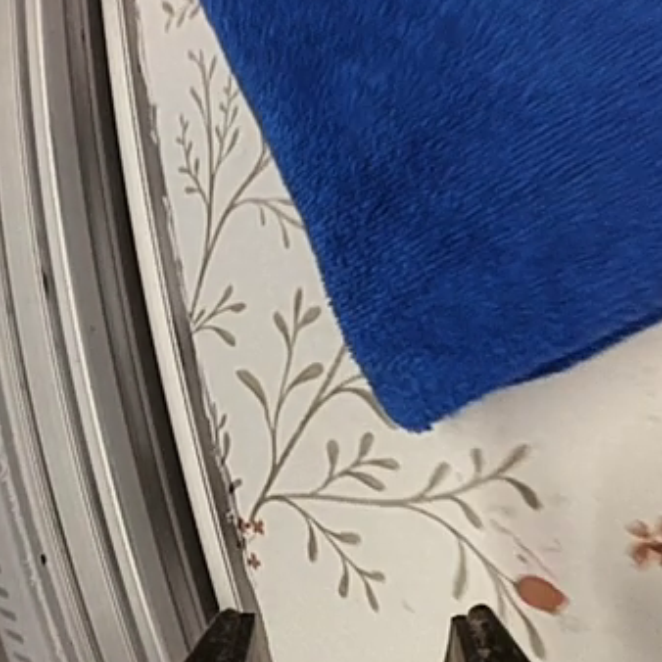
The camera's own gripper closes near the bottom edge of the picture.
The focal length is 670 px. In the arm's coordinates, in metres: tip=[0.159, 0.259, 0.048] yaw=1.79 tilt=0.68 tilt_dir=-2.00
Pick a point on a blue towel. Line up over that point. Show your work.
Blue towel: pixel (565, 75)
Spot straight below the gripper: (461, 541)
Error right in the picture ≈ 0.024 m
Error up in the picture ≈ 0.086 m
Picture right, in the arm's axes = (cos(yaw), sin(yaw)) = (cos(1.79), sin(1.79)) = (-0.217, 0.976)
Picture up, in the arm's axes = (-sin(yaw), cos(yaw)) = (-0.976, -0.217)
Move = error right · picture right + error up · picture up = 0.024 · (-0.217, 0.976) + 0.086 · (-0.976, -0.217) = (-0.089, 0.005) m
Goal = tip + move = (0.159, 0.259) + (-0.089, 0.005) = (0.070, 0.264) m
Distance to move = √((-0.089)² + 0.005²) = 0.089 m
Lined up to begin with (within 0.02 m)? 0.089 ≥ 0.02, so no
